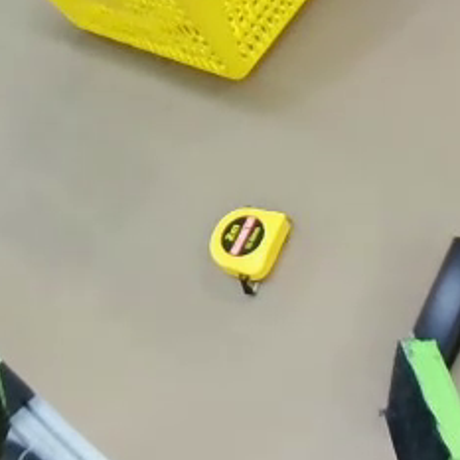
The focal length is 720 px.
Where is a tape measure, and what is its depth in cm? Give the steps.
Location: (247, 243)
Edges: (231, 275), (261, 209)
Size in pixels = sqrt((261 - 231)^2 + (275 - 209)^2) = 72 px
Actual size: about 6.1 cm
Distance from the camera = focal length * actual size / size in pixels = 720 * 6.1 / 72 = 61.0 cm
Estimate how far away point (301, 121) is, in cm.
69.1
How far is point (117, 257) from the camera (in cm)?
70.9
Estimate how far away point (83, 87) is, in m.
0.90
